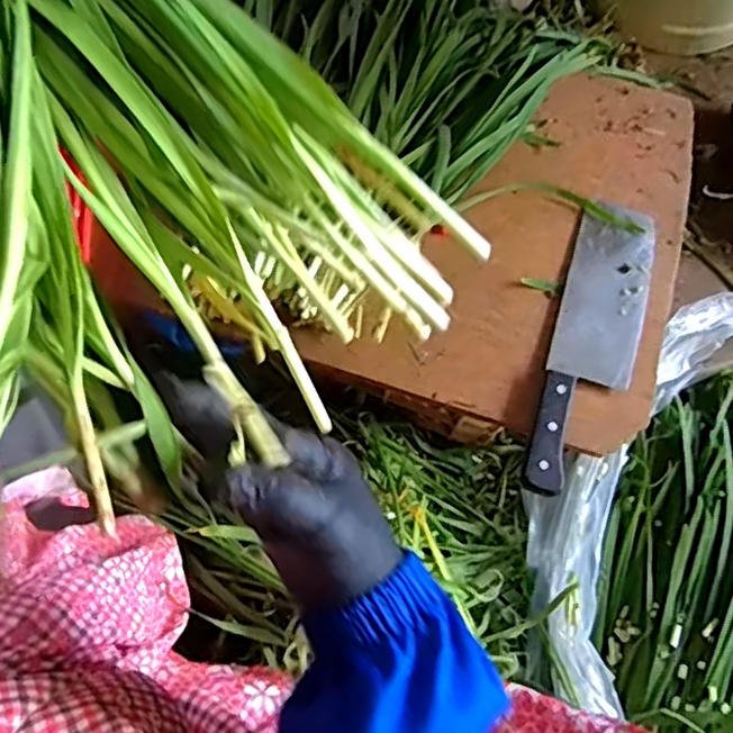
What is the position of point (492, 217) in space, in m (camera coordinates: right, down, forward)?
(0.108, -0.128, 0.616)

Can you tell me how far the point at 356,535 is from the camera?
332mm

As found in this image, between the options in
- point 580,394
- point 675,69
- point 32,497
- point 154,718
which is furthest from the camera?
point 675,69

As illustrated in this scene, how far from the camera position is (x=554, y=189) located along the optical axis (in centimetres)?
63.5

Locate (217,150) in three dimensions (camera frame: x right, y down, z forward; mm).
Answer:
(-71, -104, 344)

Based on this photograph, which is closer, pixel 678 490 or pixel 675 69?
pixel 678 490

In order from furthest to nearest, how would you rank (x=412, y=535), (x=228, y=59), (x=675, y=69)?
(x=675, y=69) → (x=412, y=535) → (x=228, y=59)

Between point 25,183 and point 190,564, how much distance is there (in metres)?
0.408

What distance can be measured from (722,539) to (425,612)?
1.442ft

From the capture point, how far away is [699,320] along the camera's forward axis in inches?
27.34

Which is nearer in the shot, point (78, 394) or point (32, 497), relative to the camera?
point (78, 394)

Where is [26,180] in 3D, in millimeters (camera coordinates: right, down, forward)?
(-131, -71, 276)

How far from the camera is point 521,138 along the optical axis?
662 millimetres

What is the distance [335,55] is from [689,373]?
45.4 centimetres

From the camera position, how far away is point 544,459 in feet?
1.769

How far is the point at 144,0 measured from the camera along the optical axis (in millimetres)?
288

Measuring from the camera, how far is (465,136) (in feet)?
2.002

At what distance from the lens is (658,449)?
27.28 inches

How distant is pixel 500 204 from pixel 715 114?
57.3cm

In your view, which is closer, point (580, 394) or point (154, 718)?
point (154, 718)

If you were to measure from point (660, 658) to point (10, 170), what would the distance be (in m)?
0.636

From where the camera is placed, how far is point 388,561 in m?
0.343

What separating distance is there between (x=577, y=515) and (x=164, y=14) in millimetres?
540
